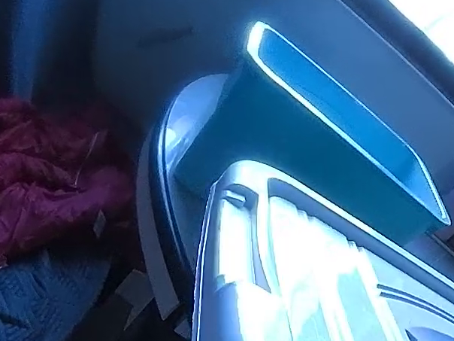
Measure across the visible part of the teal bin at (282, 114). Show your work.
Physical span ~ 29.3 cm
Edges: (218, 102), (442, 226)
Span in pixels = sqrt((442 - 218)**2 + (226 - 102)**2) = 256 px
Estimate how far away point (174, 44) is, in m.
1.17
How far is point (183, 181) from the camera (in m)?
0.64
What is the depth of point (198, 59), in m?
1.19
